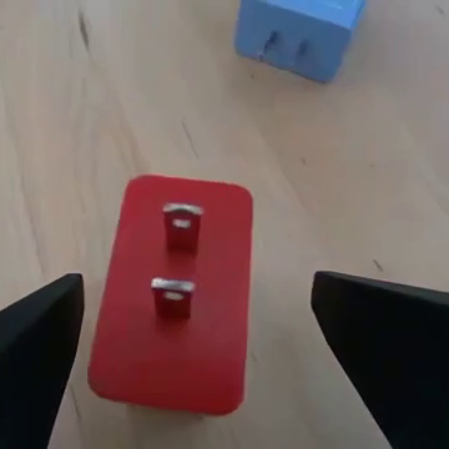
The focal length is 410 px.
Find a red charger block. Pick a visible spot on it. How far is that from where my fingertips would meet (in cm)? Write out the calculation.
Where the fingertips would meet: at (206, 293), depth ≈ 10.9 cm
Red charger block: at (171, 332), depth ≈ 7.4 cm
Forward = object depth - fingertip depth = 7.4 - 10.9 = -3.5 cm
Right of the fingertips ≈ -1.0 cm
Down from the fingertips ≈ 0.1 cm
Straight-line distance = √(forward² + right² + down²) = √((-3.5)² + (-1.0)² + 0.1²) = 3.6 cm
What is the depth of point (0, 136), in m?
0.16
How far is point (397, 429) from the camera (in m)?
0.08
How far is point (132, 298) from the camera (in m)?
0.08
